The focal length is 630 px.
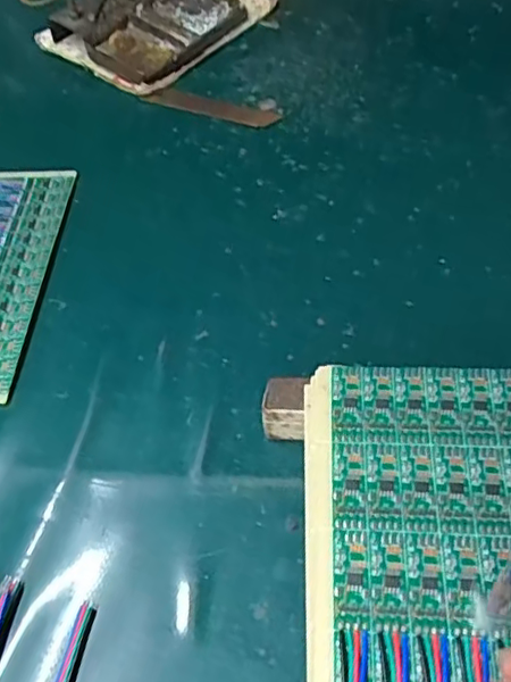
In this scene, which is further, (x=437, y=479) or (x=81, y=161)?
(x=81, y=161)

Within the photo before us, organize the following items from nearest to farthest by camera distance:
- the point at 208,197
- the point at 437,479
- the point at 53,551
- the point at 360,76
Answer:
the point at 437,479
the point at 53,551
the point at 208,197
the point at 360,76

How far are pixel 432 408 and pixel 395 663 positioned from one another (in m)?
0.090

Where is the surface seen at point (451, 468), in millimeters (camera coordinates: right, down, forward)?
(70, 46, 227)

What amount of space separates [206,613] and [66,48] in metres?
0.416

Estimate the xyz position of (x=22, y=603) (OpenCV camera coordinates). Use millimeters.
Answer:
(-95, 106, 253)

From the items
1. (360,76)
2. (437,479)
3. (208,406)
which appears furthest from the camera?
(360,76)

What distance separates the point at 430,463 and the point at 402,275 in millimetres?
141

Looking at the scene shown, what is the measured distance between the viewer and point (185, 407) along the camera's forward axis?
30.0cm

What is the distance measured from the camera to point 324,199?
14.98 inches

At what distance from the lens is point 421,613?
0.659 ft

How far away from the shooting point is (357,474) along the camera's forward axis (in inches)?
8.97

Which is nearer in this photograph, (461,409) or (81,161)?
(461,409)

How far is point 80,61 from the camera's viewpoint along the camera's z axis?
0.470 meters

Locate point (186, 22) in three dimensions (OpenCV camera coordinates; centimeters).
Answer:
(-5.3, -24.4, 48.8)

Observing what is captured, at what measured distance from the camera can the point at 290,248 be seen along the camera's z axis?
35.8cm

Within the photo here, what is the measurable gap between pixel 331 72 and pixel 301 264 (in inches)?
7.19

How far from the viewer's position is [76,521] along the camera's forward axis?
10.60 inches

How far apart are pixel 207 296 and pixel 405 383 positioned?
0.133m

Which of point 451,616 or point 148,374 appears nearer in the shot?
point 451,616

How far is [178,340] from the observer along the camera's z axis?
32.4 cm

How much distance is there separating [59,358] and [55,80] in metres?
0.252

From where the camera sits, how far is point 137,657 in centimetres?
23.8
